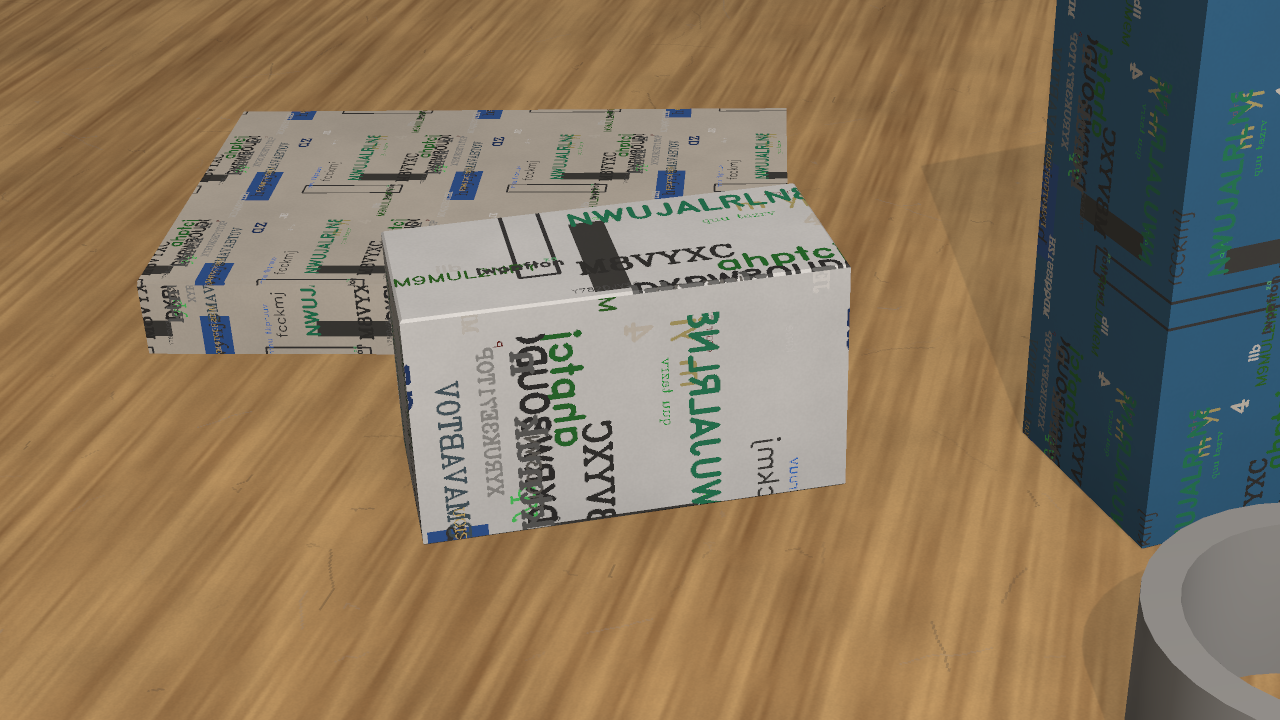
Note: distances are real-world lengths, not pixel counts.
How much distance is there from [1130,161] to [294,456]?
10.82 inches

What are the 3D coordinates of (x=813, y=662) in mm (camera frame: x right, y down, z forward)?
(47, 81, 512)

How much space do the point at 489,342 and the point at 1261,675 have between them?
22.7 cm

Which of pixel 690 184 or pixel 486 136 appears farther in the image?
pixel 486 136

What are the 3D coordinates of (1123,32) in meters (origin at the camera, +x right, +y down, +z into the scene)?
(0.129, -0.087, 0.507)

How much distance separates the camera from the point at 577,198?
2.318ft

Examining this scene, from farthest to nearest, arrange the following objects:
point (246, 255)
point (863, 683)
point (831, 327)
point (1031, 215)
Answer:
point (1031, 215) > point (246, 255) > point (831, 327) > point (863, 683)

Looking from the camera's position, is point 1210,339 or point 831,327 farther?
point 831,327

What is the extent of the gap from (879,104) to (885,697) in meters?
0.408

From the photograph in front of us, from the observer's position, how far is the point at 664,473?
1.868ft

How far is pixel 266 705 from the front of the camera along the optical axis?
1.652 ft

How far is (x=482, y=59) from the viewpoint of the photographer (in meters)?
0.915

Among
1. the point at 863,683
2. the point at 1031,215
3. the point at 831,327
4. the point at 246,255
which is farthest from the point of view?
the point at 1031,215

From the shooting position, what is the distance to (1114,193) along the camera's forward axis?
527 mm

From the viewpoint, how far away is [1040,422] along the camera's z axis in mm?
594

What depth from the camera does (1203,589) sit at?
0.476 metres

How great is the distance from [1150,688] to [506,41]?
573mm

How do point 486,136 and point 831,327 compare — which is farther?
point 486,136

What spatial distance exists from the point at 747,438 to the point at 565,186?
0.596ft

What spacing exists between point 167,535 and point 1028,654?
0.256 metres

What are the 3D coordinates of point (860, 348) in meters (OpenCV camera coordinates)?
(0.076, -0.004, 0.659)

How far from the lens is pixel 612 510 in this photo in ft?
1.877

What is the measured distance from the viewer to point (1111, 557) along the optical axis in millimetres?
549
